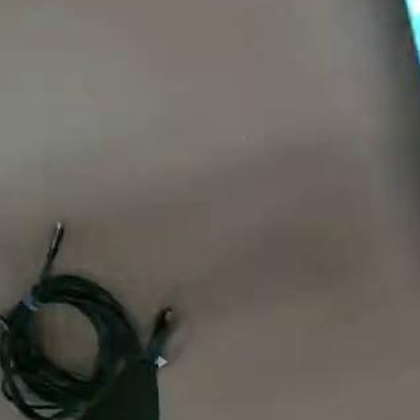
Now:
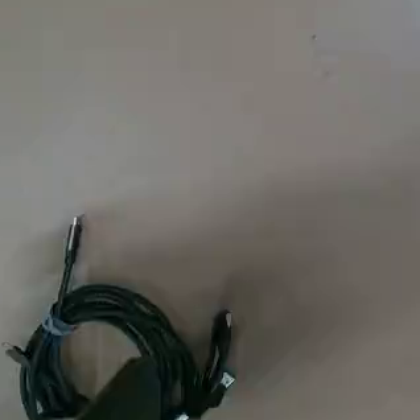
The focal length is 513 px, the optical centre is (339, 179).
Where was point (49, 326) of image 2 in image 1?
[29, 304]
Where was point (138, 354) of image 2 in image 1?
[95, 334]
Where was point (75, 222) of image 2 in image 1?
[60, 226]
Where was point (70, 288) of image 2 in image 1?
[48, 274]
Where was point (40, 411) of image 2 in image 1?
[12, 365]
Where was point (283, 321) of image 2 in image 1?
[209, 322]
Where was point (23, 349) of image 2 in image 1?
[5, 318]
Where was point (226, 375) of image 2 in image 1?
[160, 358]
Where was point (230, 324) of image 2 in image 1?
[169, 320]
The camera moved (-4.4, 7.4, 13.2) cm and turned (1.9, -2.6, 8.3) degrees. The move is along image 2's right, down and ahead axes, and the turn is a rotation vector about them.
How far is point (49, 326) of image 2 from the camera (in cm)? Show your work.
Same point in image 1: (29, 304)
Lens distortion: small
Corrected for the turn = (29, 304) rotated by (-1.9, 2.6, -8.3) degrees = (79, 360)
Disparity in y = 360 - 326 = 34 px
Pixels from centre = 360 - 179 = 181 px
Depth = (focal length · move down - pixels from centre · move ahead) / disparity = (513 · 7.4 - 181 · 13.2) / 34 = (3796.2 - 2389.2) / 34 = 1407 / 34 = 41.4 cm
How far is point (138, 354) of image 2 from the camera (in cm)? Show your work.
Same point in image 1: (95, 334)
Lens distortion: small
Corrected for the turn = (95, 334) rotated by (-1.9, 2.6, -8.3) degrees = (146, 381)
Disparity in y = 381 - 354 = 27 px
Pixels from centre = 381 - 179 = 202 px
Depth = (focal length · move down - pixels from centre · move ahead) / disparity = (513 · 7.4 - 202 · 13.2) / 27 = (3796.2 - 2666.4) / 27 = 1129.8 / 27 = 41.8 cm
